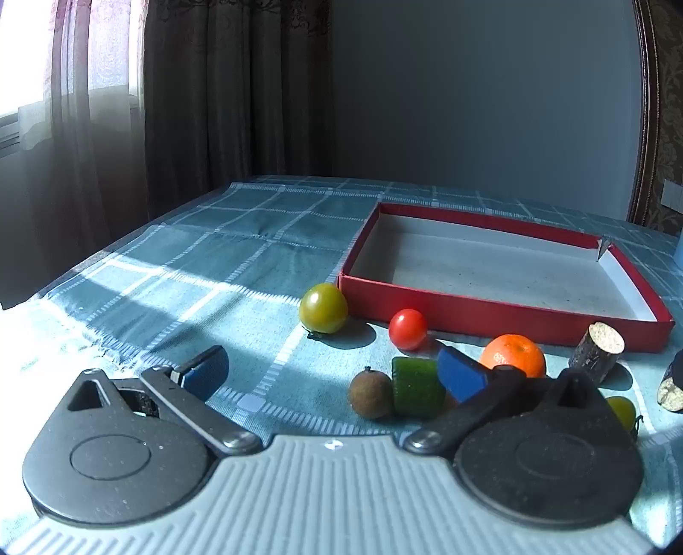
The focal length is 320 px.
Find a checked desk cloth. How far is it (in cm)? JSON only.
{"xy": [224, 270], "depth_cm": 30.3}
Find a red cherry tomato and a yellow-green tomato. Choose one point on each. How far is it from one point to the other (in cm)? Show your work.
Red cherry tomato: at (409, 324), depth ≈ 20.1 cm
Yellow-green tomato: at (323, 309), depth ≈ 21.2 cm
Offset in the image plane ≈ 5.6 cm
Depth offset = 21.2 − 20.1 = 1.1 cm
Total distance = √(offset in the image plane² + depth offset²) = √(5.6² + 1.1²) = 5.7 cm
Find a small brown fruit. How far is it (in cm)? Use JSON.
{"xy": [371, 392], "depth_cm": 14.7}
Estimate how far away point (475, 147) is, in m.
1.028
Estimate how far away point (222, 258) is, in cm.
32.5
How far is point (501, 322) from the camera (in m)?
0.203
